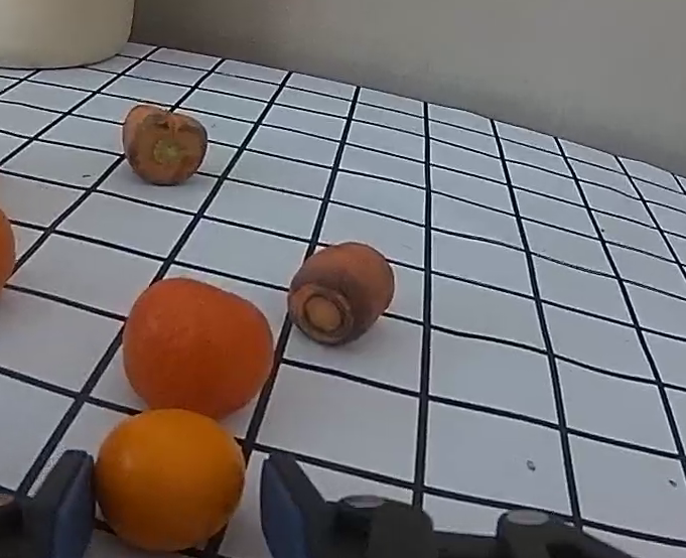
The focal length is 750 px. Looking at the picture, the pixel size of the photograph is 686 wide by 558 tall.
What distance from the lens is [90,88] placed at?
1.336ft

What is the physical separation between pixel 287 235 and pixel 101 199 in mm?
77

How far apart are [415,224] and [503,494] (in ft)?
0.522

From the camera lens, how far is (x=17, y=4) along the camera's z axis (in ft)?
1.275

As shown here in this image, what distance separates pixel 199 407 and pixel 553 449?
0.358 feet

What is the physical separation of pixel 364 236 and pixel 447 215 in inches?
2.20

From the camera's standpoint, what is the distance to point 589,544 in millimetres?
87

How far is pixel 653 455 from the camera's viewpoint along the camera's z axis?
230 mm

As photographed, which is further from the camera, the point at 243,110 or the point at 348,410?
the point at 243,110

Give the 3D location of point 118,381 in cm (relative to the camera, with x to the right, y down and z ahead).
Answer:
(-6.3, 2.9, 20.4)

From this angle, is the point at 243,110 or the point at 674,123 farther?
the point at 674,123

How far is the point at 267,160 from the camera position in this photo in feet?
1.191

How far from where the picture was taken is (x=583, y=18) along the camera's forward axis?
19.52 inches

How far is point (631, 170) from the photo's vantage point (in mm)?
488

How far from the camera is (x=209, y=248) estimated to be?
27.9 cm

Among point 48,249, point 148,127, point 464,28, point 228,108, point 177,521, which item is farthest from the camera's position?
point 464,28

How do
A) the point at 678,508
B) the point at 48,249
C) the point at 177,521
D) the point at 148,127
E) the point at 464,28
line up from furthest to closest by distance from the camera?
the point at 464,28, the point at 148,127, the point at 48,249, the point at 678,508, the point at 177,521

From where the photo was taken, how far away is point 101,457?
13.5 cm

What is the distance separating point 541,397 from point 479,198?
15.7 centimetres

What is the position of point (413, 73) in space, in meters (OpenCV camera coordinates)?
(0.054, -0.146, 0.527)

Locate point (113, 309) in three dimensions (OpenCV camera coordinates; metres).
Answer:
(-0.073, 0.010, 0.233)

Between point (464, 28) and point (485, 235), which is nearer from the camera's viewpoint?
point (485, 235)

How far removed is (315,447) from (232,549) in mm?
43
